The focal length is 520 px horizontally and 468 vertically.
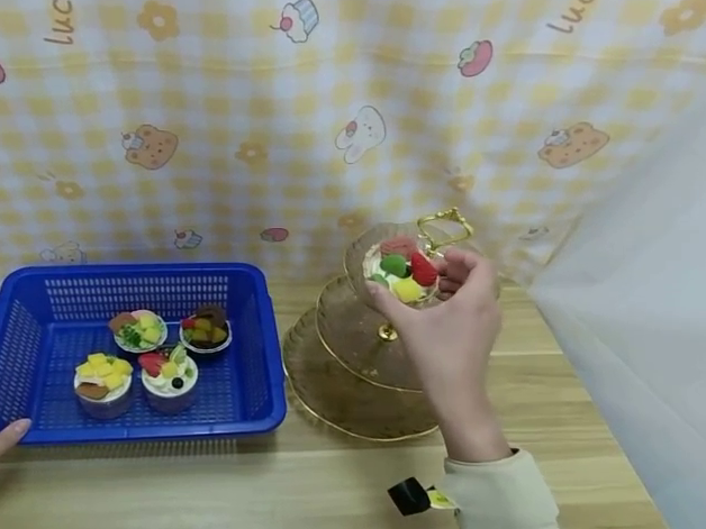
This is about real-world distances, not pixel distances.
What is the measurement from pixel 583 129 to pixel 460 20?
22.5 centimetres

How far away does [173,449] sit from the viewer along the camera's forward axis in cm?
59.6

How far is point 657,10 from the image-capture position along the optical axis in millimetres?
570

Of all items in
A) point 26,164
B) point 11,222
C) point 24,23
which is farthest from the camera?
point 11,222

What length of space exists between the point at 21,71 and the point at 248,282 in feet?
1.256

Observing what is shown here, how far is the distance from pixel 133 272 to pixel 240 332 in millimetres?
176

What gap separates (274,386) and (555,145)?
45.0 centimetres

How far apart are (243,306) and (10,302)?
304 millimetres

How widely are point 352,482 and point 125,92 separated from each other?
55.7 centimetres

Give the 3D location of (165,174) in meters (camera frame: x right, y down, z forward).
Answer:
(-0.227, -0.124, 0.611)

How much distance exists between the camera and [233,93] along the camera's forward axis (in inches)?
20.50

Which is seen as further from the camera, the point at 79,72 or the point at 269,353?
the point at 269,353

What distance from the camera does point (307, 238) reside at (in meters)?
0.743

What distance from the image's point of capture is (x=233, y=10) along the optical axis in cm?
45.0

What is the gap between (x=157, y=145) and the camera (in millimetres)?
572

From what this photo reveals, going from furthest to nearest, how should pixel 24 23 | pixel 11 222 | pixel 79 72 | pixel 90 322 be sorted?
1. pixel 90 322
2. pixel 11 222
3. pixel 79 72
4. pixel 24 23

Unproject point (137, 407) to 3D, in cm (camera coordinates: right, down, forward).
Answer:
(-26.9, 20.4, 62.0)

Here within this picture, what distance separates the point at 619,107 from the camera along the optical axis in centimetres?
64.7

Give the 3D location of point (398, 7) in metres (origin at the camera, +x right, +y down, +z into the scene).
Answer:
(0.038, -0.261, 0.507)

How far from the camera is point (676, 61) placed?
1.969 ft

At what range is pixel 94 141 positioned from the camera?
53.9 cm

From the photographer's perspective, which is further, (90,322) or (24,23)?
(90,322)
